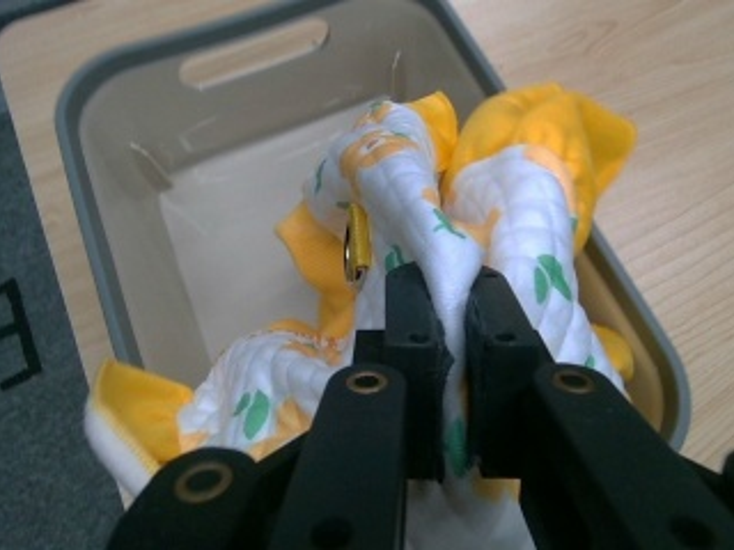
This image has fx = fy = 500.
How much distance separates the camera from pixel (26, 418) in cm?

86 cm.

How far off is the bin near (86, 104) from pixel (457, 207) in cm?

Close to 20 cm.

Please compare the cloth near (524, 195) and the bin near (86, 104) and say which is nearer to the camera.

The cloth is closest.

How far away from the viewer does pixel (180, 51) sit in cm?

25 cm.

